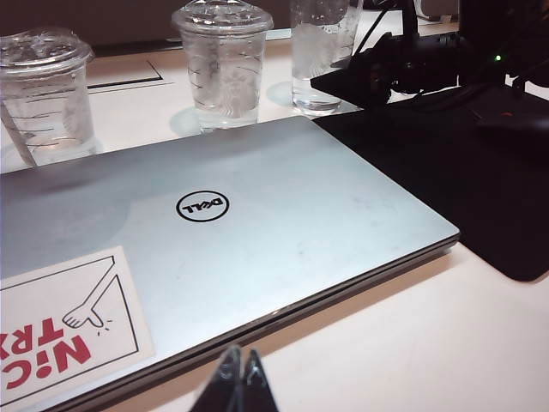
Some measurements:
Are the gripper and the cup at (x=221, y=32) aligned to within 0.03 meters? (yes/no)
No.
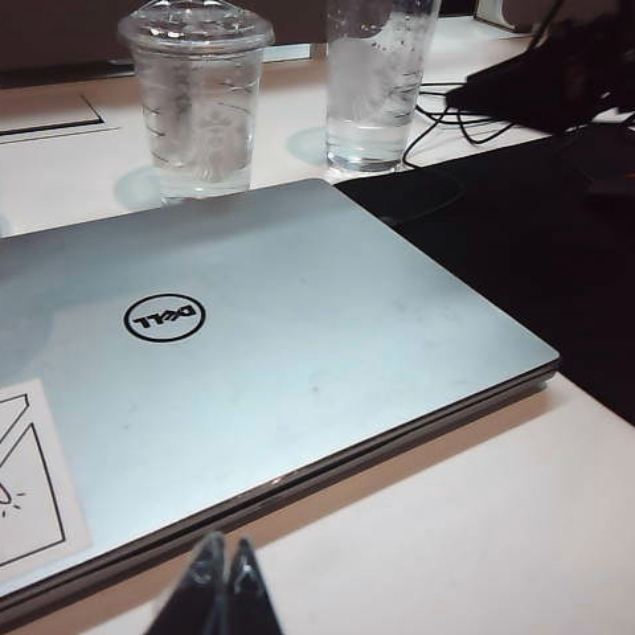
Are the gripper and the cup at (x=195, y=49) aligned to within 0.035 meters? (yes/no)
No.
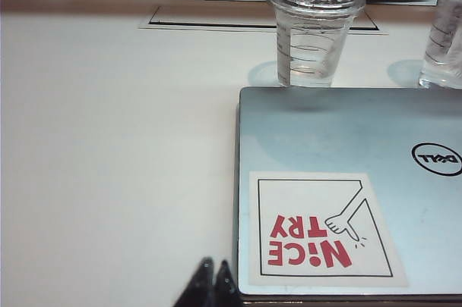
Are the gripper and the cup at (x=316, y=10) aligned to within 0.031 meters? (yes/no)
No.
